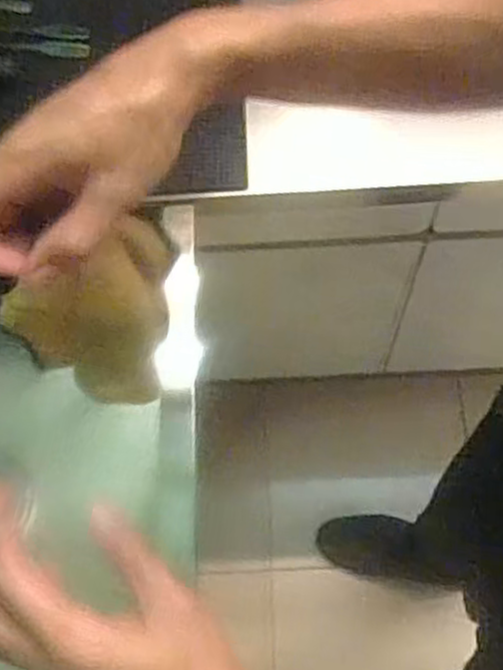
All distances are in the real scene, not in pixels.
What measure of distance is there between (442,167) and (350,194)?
0.318 feet

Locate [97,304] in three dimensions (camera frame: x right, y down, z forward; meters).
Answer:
(-0.095, -0.020, 0.466)

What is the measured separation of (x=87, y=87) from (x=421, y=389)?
52.03 inches

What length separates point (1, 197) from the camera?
35.4cm

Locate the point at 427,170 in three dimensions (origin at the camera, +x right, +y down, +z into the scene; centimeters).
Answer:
(18.1, -16.9, 75.1)

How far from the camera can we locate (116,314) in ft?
1.543

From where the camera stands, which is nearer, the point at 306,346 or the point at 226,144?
the point at 226,144

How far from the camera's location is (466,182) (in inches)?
29.87

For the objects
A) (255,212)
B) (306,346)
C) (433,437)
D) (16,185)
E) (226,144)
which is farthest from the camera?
(433,437)

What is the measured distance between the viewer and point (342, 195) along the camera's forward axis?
30.31 inches

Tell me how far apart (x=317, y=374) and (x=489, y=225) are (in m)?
0.655

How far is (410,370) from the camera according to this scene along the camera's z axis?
4.889ft

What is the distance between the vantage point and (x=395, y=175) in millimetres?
752

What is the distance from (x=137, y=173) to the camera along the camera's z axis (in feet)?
1.197

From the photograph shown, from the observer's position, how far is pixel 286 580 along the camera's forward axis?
1.462 meters

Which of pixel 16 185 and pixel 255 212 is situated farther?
pixel 255 212

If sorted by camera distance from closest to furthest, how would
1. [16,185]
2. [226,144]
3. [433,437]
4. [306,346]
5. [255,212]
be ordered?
[16,185], [226,144], [255,212], [306,346], [433,437]

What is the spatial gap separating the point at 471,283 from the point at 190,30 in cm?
94.2

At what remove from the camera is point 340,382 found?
5.160 ft

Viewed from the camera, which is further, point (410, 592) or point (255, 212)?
point (410, 592)

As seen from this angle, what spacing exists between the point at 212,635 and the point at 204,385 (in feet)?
3.805

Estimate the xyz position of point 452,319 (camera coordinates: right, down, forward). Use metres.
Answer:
(0.357, -0.031, 1.323)

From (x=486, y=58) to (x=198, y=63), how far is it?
0.534ft
